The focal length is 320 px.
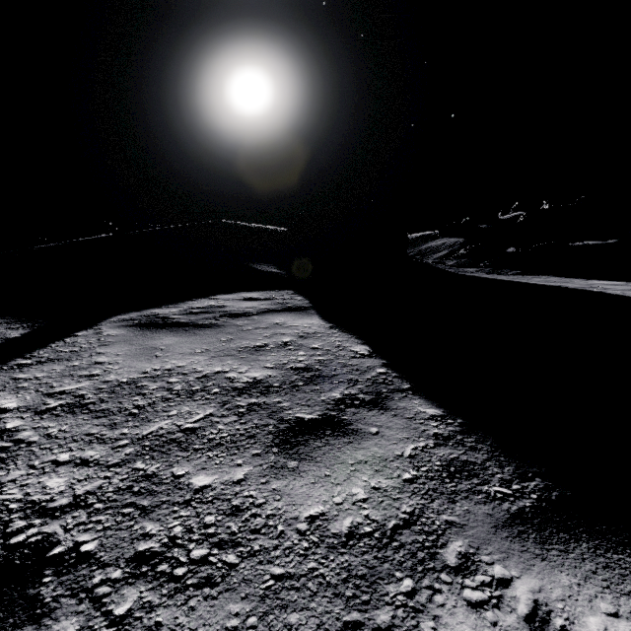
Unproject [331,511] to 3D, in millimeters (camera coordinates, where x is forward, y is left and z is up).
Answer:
(1210, -62, -751)

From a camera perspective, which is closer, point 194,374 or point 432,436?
point 432,436

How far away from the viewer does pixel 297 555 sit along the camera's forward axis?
41.0 inches

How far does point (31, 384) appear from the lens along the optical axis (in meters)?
2.28

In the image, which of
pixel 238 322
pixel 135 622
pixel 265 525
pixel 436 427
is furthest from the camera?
pixel 238 322

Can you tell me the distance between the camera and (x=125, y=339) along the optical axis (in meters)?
3.29

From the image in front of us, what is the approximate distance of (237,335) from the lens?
11.2ft

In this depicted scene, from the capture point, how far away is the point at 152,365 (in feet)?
8.55

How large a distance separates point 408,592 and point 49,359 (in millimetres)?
3184

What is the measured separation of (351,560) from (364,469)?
43cm

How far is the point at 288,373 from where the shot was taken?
2.45 metres

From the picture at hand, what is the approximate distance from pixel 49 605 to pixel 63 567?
12 centimetres

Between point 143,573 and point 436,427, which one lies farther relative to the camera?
point 436,427

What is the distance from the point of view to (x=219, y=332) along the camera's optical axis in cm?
352

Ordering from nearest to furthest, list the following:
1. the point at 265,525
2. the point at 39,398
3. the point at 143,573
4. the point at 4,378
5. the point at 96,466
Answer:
the point at 143,573
the point at 265,525
the point at 96,466
the point at 39,398
the point at 4,378

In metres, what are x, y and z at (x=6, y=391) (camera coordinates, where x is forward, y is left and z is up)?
(2.16, 2.11, -0.52)

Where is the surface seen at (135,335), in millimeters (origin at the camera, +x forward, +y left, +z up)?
(3428, 1955, -220)

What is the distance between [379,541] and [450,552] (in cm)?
23

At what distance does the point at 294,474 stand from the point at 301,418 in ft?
1.47

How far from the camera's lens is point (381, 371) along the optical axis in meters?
2.48

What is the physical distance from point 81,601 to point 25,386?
193 centimetres

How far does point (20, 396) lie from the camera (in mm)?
2090

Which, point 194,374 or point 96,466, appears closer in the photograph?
point 96,466
